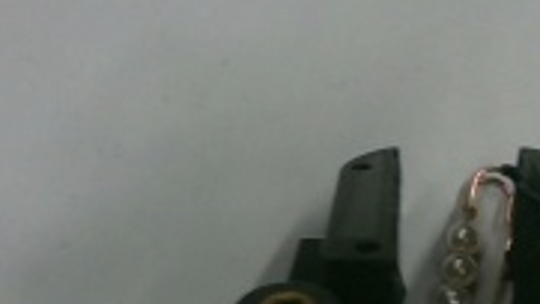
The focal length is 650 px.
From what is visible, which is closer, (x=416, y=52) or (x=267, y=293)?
(x=267, y=293)

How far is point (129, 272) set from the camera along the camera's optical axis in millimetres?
118

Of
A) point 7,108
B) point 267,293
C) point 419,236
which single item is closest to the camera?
point 267,293

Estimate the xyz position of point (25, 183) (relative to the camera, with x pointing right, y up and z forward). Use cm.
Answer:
(-4.4, -0.6, 12.9)

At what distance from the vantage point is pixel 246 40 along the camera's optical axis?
13.8 cm

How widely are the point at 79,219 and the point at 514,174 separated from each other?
0.259 ft

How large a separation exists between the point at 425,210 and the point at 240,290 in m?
0.035

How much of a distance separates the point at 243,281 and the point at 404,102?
0.046 m

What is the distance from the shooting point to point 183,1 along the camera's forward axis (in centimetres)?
14.5

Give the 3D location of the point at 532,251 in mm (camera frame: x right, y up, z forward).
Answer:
(35, -13, 82)

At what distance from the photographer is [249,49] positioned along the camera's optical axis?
5.39 inches

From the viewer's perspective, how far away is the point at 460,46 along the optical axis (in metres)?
0.131

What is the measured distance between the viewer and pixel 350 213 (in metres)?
0.083

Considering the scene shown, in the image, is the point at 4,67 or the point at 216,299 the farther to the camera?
the point at 4,67

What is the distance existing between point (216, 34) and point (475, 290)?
0.074 meters

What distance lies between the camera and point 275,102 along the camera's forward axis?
5.13 inches

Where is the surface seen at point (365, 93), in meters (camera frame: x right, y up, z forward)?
(0.019, 0.012, 0.129)

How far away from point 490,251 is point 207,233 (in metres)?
0.051

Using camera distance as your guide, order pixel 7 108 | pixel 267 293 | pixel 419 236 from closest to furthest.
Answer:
pixel 267 293 < pixel 419 236 < pixel 7 108

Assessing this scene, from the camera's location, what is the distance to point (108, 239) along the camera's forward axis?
121 mm

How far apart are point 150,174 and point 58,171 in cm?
1.7

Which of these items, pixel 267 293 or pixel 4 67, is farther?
pixel 4 67

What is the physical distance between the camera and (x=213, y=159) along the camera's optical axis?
126 mm
